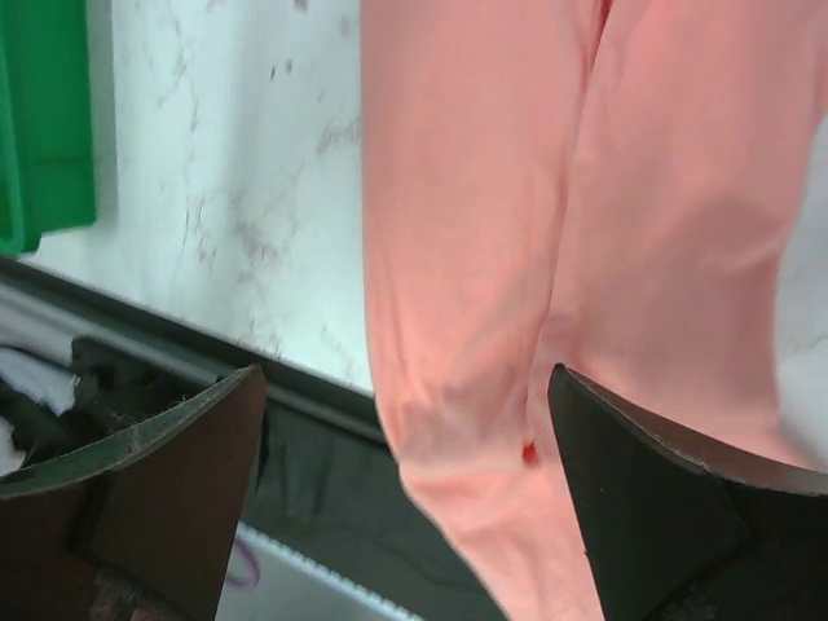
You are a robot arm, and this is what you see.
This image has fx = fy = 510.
forward fingertip travel left to the cloth @ (585, 167) ... 126mm
the green tray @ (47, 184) left-right offset from the gripper axis ... 242mm left
remaining stroke from fingertips to the green tray ... 204mm
end effector lateral offset to the cloth @ (585, 167) ... 86mm right
